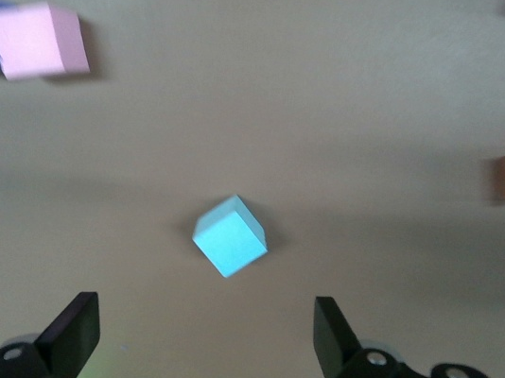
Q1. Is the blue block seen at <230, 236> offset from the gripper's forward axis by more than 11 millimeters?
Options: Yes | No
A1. Yes

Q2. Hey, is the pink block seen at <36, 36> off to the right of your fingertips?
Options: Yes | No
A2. No

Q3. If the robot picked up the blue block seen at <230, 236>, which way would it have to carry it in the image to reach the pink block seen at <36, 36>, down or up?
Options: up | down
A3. up

